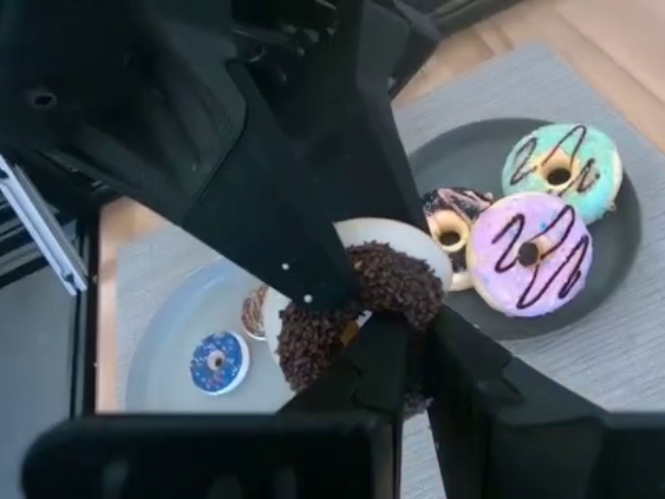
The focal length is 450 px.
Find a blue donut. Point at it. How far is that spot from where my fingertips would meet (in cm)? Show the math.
Where the fingertips would meet: pixel (413, 322), depth ≈ 10.9 cm
Blue donut: pixel (220, 358), depth ≈ 35.4 cm
Forward = object depth - fingertip depth = 35.4 - 10.9 = 24.5 cm
Right of the fingertips ≈ -12.8 cm
Down from the fingertips ≈ 7.0 cm
Distance = √(forward² + right² + down²) = √(24.5² + (-12.8)² + 7.0²) = 28.5 cm
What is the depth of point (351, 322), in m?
0.10
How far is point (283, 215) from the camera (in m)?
0.09
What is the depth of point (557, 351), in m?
0.30
